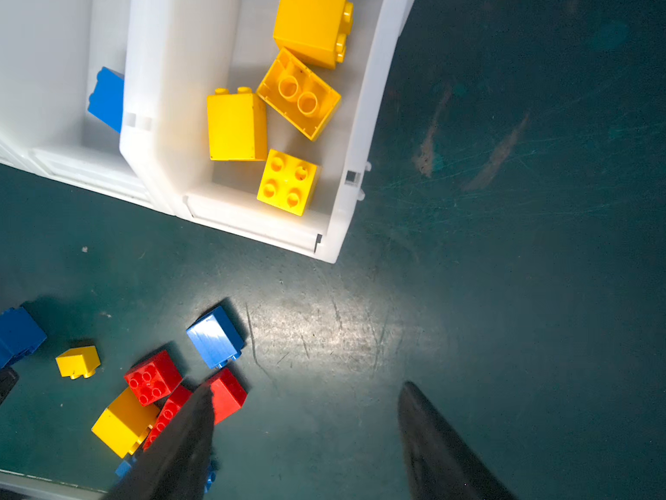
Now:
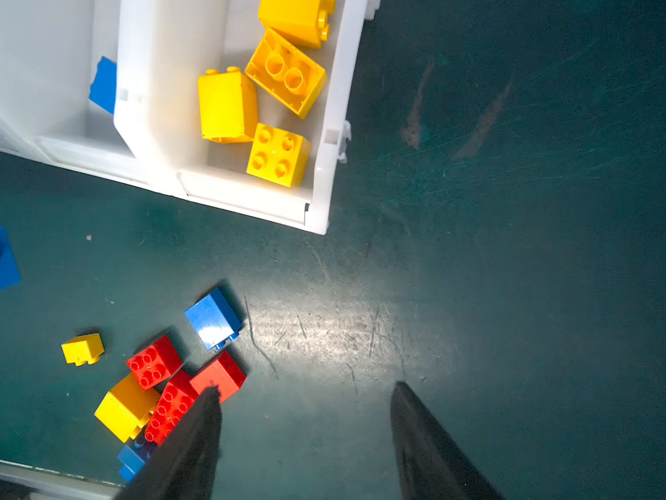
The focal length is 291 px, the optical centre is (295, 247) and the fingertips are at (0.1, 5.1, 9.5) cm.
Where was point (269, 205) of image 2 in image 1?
[279, 232]
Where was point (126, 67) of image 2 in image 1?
[134, 90]
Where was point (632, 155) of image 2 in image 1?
[640, 195]
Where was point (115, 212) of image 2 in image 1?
[113, 226]
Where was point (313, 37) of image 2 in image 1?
[329, 60]
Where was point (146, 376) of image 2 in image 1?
[145, 393]
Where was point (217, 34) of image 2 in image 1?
[226, 48]
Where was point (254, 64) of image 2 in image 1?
[267, 84]
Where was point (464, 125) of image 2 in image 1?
[478, 156]
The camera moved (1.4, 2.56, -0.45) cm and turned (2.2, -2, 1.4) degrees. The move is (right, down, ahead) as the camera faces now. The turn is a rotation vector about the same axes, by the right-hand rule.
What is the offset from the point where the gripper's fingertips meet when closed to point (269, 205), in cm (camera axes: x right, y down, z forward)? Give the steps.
In image 1: (279, 232)
Lens distortion: small
Without the rotation = (279, 232) rotated by (-2.2, 2, -1.4) degrees = (289, 243)
Shift in y = 243 - 205 = 38 px
Pixels from centre = 243 - 247 = -4 px
Depth = (focal length * move down - pixels from centre * move ahead) / shift = (291 * 2.56 - (-4) * (-0.45)) / 38 = (744.96 - 1.8) / 38 = 743.16 / 38 = 19.6 cm
Right of the camera ~ -1.8 cm
Down from the camera ~ -2.6 cm
From the fingertips = (right, down, depth) - fingertips = (-1.8, -2.6, 19.6) - (0.1, 5.1, 9.5) = (-1.9, -7.7, 10.1) cm
Would closing now pinch that exact spot? no
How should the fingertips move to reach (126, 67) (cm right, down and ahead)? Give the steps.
In image 1: (134, 90)
Lens distortion: small
Without the rotation = (134, 90) rotated by (-2.2, 2, -1.4) degrees = (146, 111)
Shift in y = 111 - 67 = 44 px
Pixels from centre = 111 - 247 = -136 px
Depth = (focal length * move down - pixels from centre * move ahead) / shift = (291 * 2.56 - (-136) * (-0.45)) / 44 = (744.96 - 61.2) / 44 = 683.76 / 44 = 15.5 cm
Right of the camera ~ -9.1 cm
Down from the camera ~ -8.9 cm
From the fingertips = (right, down, depth) - fingertips = (-9.1, -8.9, 15.5) - (0.1, 5.1, 9.5) = (-9.2, -14.0, 6.0) cm
Would closing now pinch that exact spot? no
